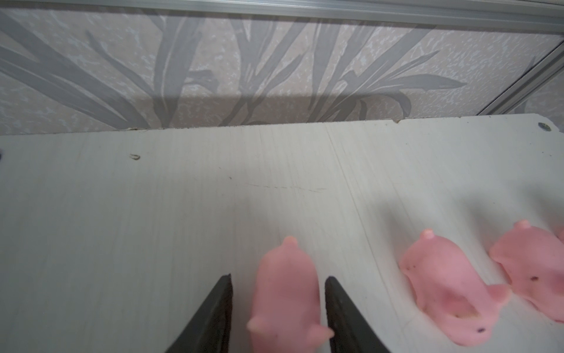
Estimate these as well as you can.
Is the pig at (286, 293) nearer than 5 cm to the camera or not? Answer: No.
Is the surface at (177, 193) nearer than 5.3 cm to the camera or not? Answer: No.
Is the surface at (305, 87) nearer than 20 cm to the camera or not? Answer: No.
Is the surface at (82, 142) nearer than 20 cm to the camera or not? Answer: Yes.
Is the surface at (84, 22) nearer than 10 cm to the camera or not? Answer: No.
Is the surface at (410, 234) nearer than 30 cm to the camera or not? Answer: Yes.
